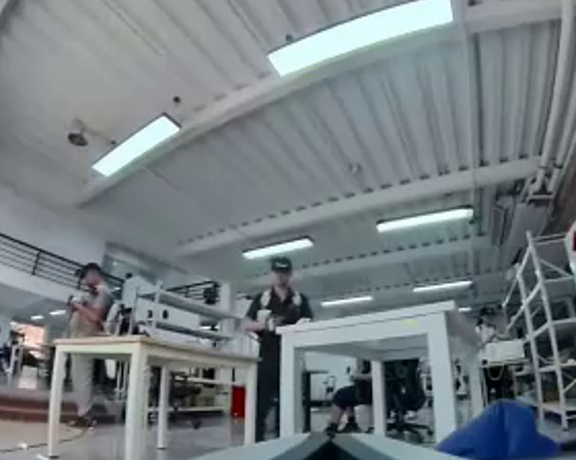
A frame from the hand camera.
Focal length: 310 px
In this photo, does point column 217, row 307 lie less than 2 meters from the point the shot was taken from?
Nope
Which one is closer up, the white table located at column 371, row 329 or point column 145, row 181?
The white table located at column 371, row 329
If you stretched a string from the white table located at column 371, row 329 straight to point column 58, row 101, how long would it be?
3.40 meters
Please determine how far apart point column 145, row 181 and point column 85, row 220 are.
1.34 meters
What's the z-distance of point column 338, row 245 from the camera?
4.92 meters
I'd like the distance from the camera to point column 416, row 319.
0.75 meters
